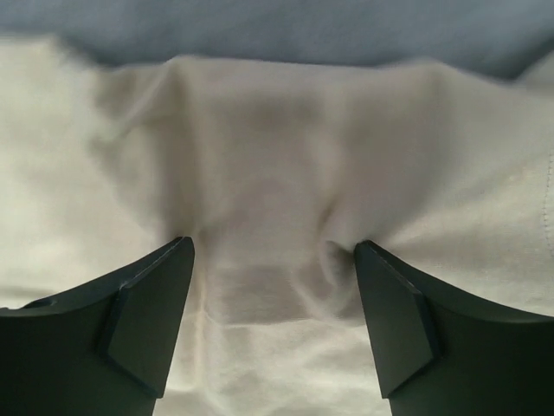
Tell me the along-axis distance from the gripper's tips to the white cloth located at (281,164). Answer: 0.019 m ahead.
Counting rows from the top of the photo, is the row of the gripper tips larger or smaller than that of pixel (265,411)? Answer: The row number is smaller for the gripper tips.
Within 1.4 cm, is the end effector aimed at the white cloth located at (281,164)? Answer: nope
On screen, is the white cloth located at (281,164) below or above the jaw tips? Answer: In the photo, the white cloth located at (281,164) is above the jaw tips.
